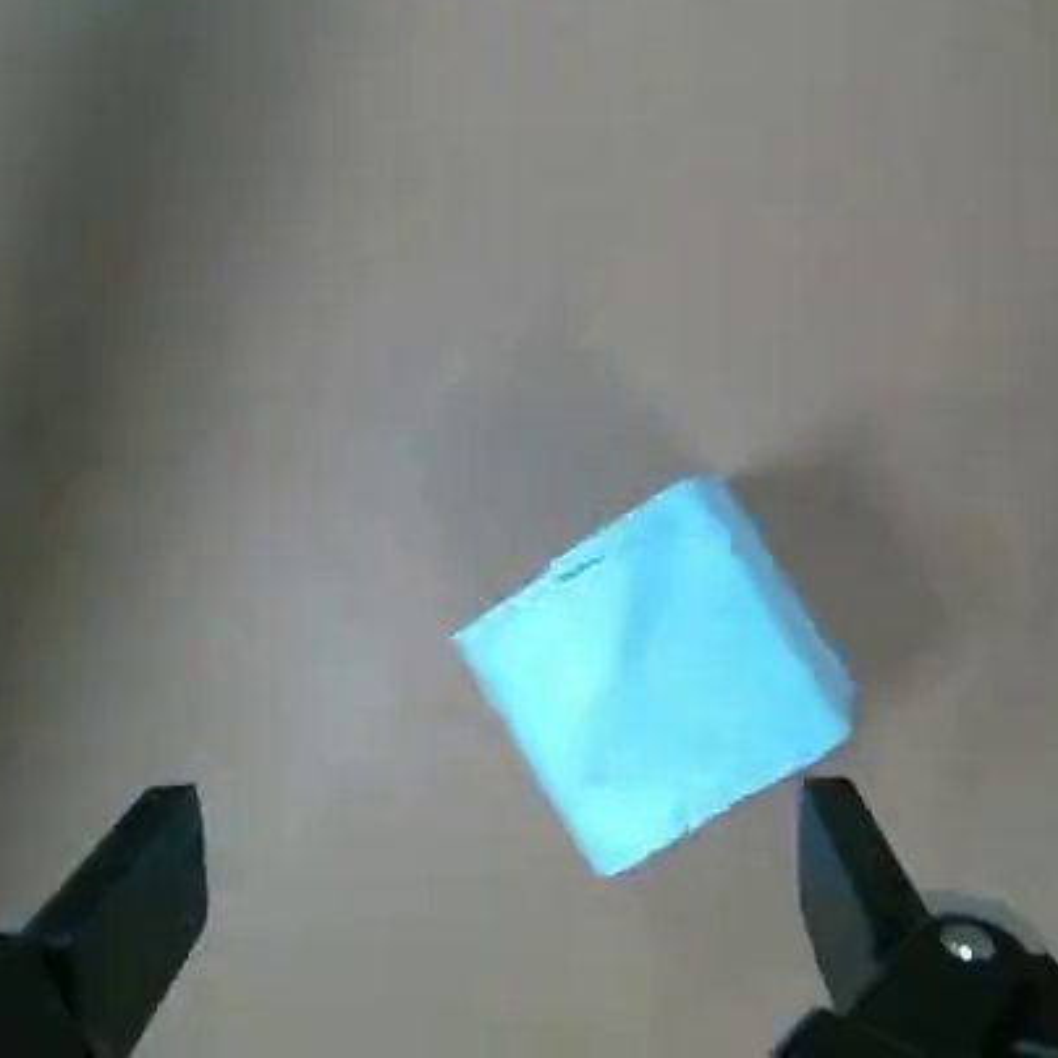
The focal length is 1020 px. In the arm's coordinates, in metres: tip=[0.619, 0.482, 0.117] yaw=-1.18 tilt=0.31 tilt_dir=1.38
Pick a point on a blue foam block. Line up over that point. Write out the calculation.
Blue foam block: at (661, 671)
Where the gripper would land: (594, 712)
Gap right in the image ≈ 0.013 m
Gap up in the image ≈ 0.009 m
Image right, in the arm's axes = (cos(yaw), sin(yaw)) = (cos(-1.18), sin(-1.18)) = (0.381, -0.925)
Image up, in the arm's axes = (-sin(yaw), cos(yaw)) = (0.925, 0.381)
Move = gap right × image right + gap up × image up = 0.013 × (0.381, -0.925) + 0.009 × (0.925, 0.381) = (0.013, -0.009) m
Target = tip + move = (0.619, 0.482) + (0.013, -0.009) = (0.632, 0.473) m
Length of the move = √(0.013² + (-0.009)²) = 0.016 m
Already lined up (within 0.02 m)? 0.016 < 0.02, so yes
